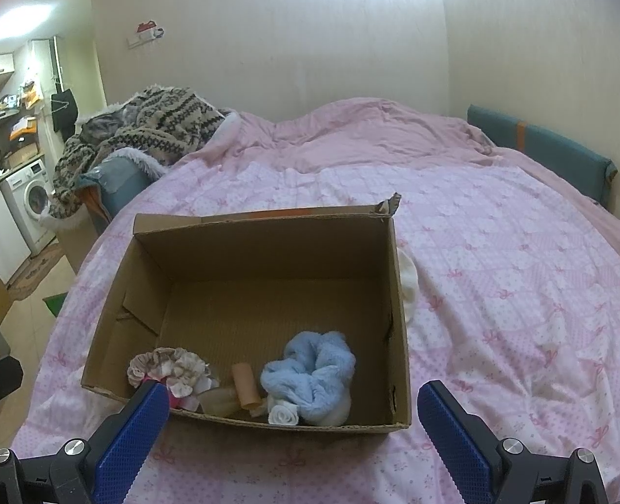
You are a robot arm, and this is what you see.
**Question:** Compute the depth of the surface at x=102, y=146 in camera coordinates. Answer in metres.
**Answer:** ~0.63 m

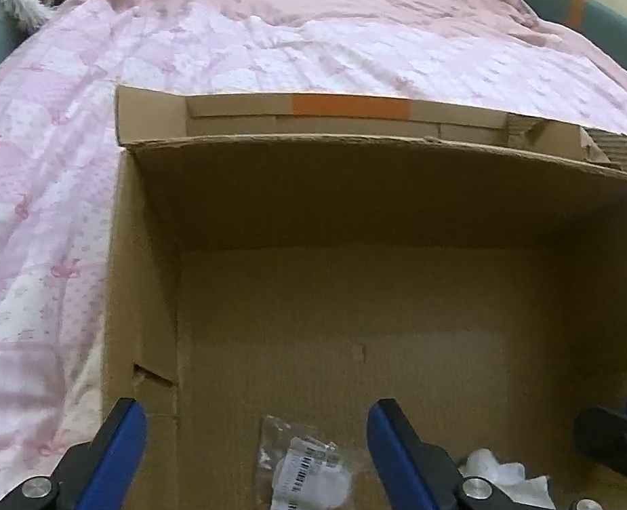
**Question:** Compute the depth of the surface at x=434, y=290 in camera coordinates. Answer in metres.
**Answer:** ~0.25 m

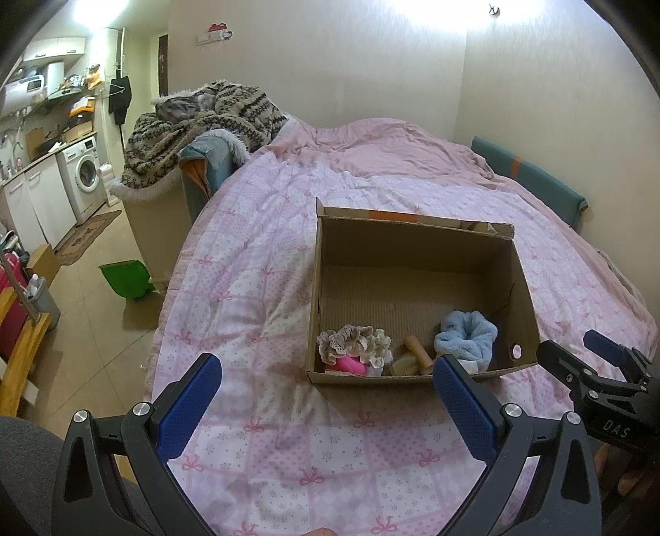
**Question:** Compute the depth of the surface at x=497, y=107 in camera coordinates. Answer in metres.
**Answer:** ~1.09 m

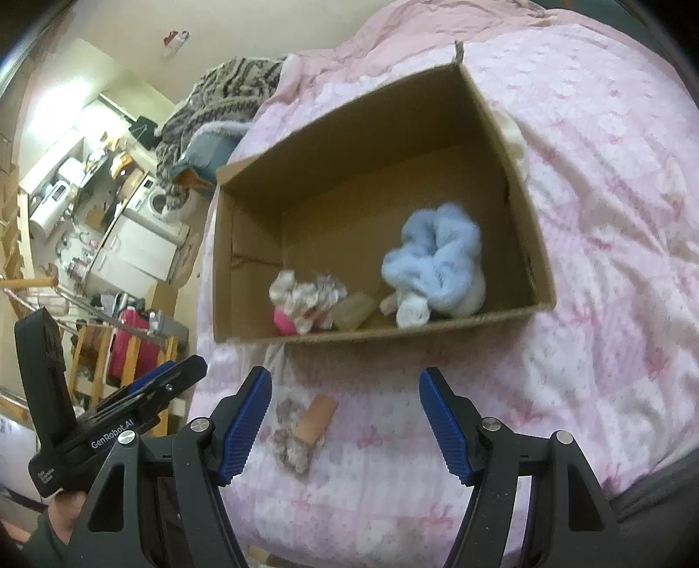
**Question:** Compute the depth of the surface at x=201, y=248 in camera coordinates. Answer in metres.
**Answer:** ~2.06 m

